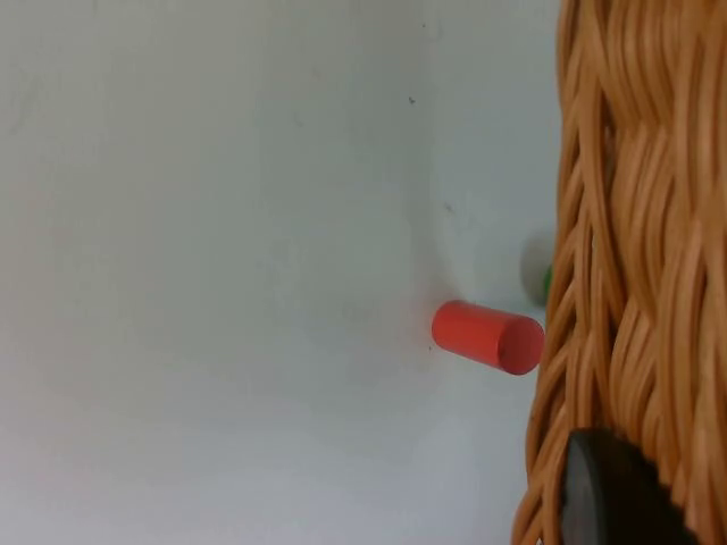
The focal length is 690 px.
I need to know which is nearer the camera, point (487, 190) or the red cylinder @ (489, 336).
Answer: The red cylinder @ (489, 336).
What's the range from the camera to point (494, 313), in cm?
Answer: 35.7 cm.
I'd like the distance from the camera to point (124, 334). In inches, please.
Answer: 12.6 in.
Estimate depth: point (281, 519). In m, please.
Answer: 0.361 m.
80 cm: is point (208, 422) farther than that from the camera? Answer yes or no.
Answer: No.
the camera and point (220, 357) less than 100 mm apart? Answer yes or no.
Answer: No.
